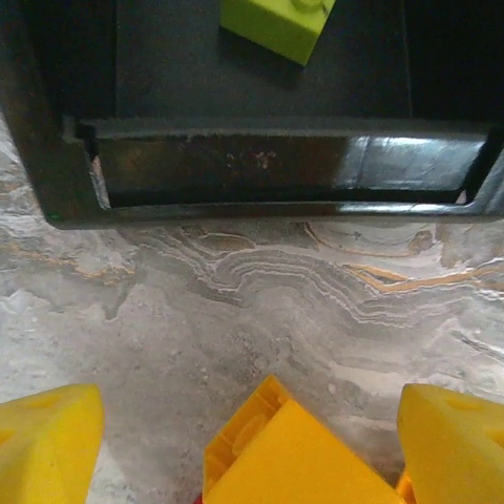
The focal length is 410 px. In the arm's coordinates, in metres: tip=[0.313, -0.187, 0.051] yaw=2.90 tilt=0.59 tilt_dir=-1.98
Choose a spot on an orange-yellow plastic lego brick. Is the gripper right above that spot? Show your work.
Orange-yellow plastic lego brick: pixel (297, 458)
Spot straight below the gripper: (237, 380)
Offset right in the image ≈ 0.012 m
Offset up in the image ≈ -0.014 m
Image right, in the arm's axes = (cos(yaw), sin(yaw)) = (cos(2.90), sin(2.90)) = (-0.971, 0.239)
Image up, in the arm's axes = (-sin(yaw), cos(yaw)) = (-0.239, -0.971)
Move = offset right · image right + offset up · image up = 0.012 · (-0.971, 0.239) + (-0.014) · (-0.239, -0.971) = (-0.008, 0.016) m
New position = tip + move = (0.313, -0.187) + (-0.008, 0.016) = (0.305, -0.171) m
Length of the move = √((-0.008)² + 0.016²) = 0.018 m
Lined up (within 0.02 m)? 0.018 < 0.02, so yes
